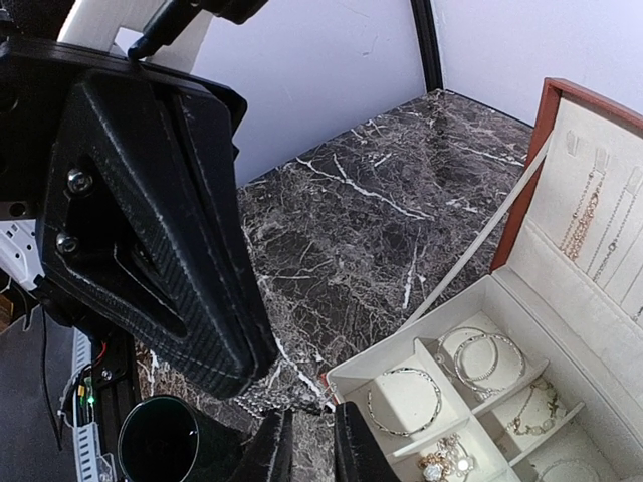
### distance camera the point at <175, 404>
It's roughly 0.255 m from the lens.

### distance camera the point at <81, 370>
It's roughly 0.397 m from the lens.

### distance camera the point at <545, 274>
It's roughly 0.231 m from the lens.

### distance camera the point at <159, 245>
It's roughly 0.066 m from the lens.

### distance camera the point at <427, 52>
It's roughly 0.634 m from the lens.

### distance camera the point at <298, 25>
It's roughly 0.519 m from the lens.

